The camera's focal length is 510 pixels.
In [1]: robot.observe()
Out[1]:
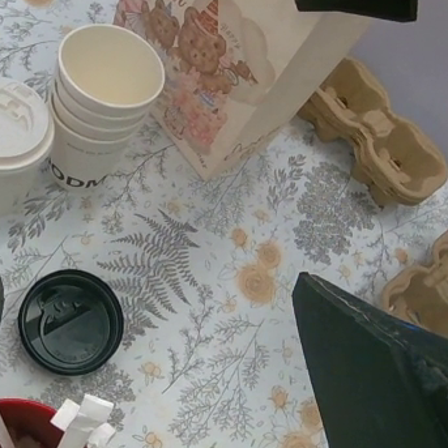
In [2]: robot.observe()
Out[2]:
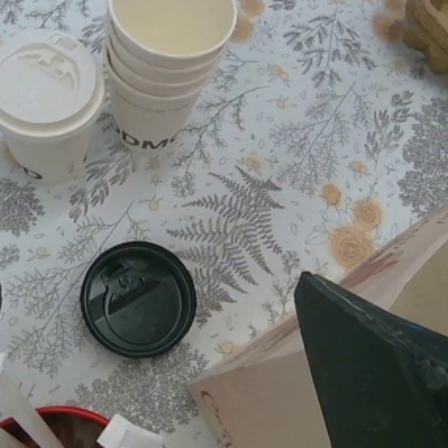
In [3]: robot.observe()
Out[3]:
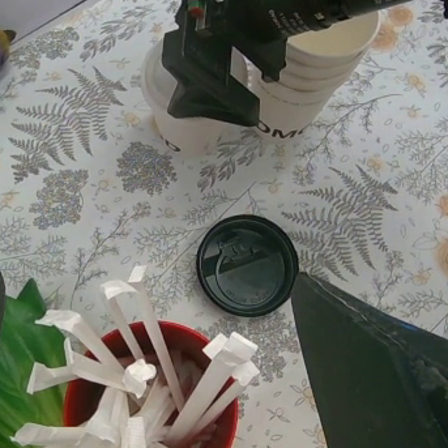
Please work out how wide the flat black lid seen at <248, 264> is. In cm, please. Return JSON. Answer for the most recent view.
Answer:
{"estimate_cm": 9.2}
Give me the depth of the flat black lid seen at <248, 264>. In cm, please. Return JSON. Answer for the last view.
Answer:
{"estimate_cm": 47.1}
